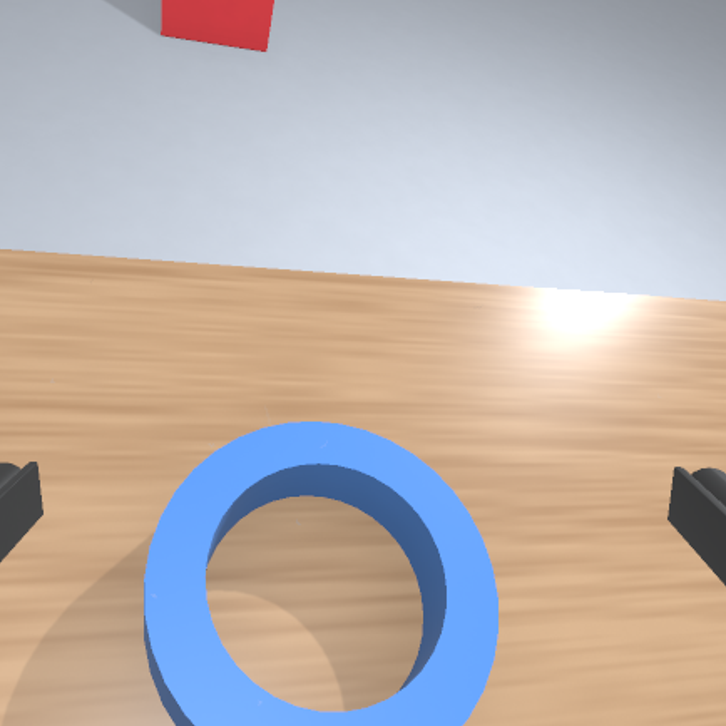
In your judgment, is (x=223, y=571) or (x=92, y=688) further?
(x=223, y=571)

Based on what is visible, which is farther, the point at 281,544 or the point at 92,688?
the point at 281,544

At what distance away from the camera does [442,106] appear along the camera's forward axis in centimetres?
193.1

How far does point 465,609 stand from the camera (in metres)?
0.214

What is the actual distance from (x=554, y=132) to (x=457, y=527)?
6.559 feet

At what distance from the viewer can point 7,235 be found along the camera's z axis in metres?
1.213

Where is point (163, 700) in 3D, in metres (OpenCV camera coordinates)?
(-0.057, 0.096, 0.194)

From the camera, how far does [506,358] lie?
1.055 ft

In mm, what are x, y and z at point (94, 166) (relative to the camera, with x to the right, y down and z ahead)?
(-580, -425, 1390)

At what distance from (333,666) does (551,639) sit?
3.11 inches

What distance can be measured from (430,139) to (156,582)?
175.7cm

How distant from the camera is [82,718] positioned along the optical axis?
191 mm

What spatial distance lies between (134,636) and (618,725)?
0.160 metres

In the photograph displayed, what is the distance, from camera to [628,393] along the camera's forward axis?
0.327 meters

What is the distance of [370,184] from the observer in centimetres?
159.5

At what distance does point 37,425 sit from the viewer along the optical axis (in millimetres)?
240

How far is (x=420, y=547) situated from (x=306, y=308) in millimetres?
125

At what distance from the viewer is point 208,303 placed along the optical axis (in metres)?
0.296

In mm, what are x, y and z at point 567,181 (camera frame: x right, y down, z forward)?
(572, -508, 1833)

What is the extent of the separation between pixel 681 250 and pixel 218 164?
1215mm
